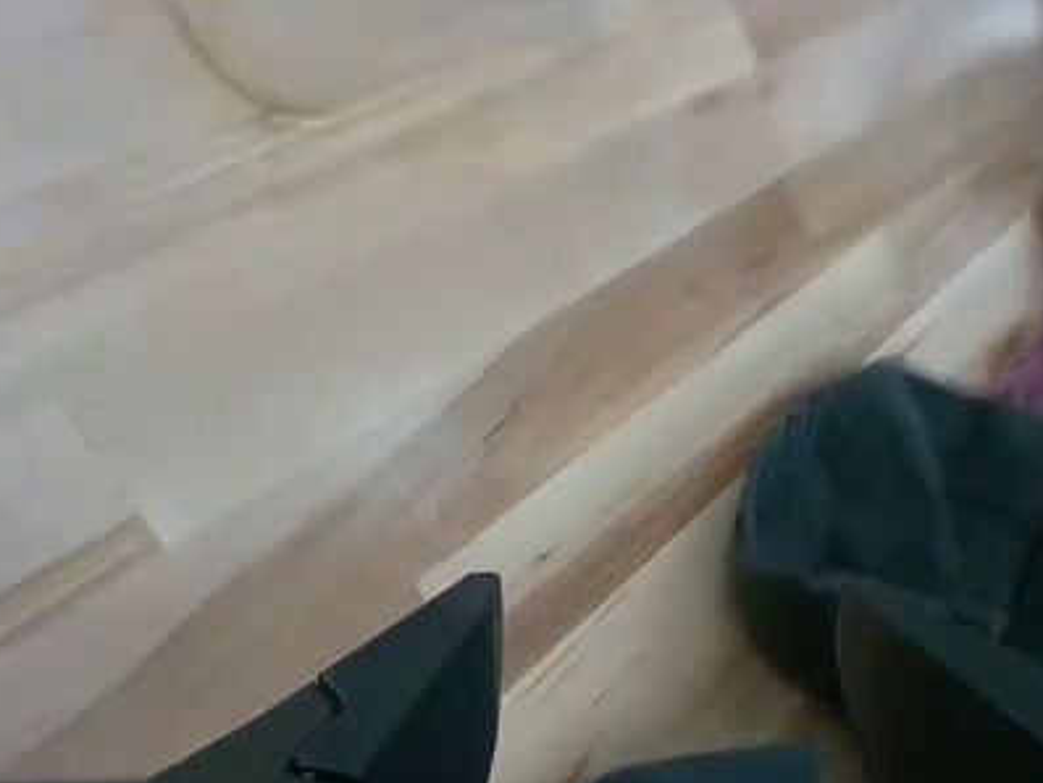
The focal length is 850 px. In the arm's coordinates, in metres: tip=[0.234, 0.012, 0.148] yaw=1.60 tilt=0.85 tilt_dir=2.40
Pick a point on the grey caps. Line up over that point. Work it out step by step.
Grey caps: pixel (899, 508)
Going straight down, the gripper lands at: (303, 642)
Offset right in the picture ≈ 0.224 m
Offset up in the picture ≈ 0.055 m
Picture right, in the arm's axes = (cos(yaw), sin(yaw)) = (cos(1.60), sin(1.60)) = (-0.029, 1.000)
Picture up, in the arm's axes = (-sin(yaw), cos(yaw)) = (-1.000, -0.029)
Move = offset right × picture right + offset up × picture up = 0.224 × (-0.029, 1.000) + 0.055 × (-1.000, -0.029) = (-0.061, 0.222) m
Target = tip + move = (0.234, 0.012) + (-0.061, 0.222) = (0.173, 0.234) m
Length of the move = √((-0.061)² + 0.222²) = 0.230 m
Lined up already (within 0.02 m)? 0.230 ≥ 0.02, so no
